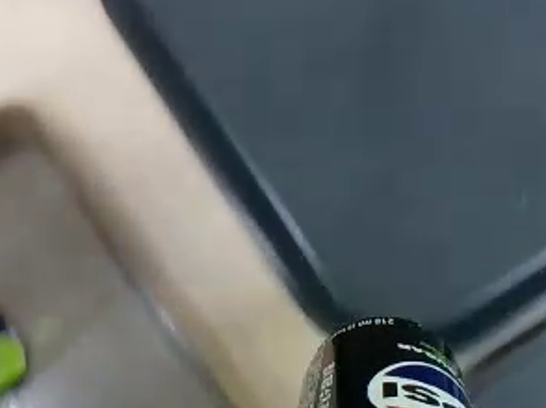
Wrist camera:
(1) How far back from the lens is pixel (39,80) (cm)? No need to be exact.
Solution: 31 cm
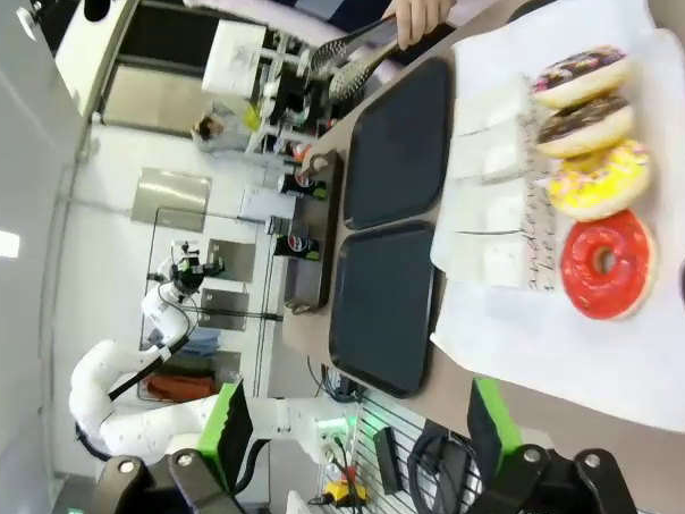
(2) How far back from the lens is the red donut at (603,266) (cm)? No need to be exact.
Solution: 28 cm
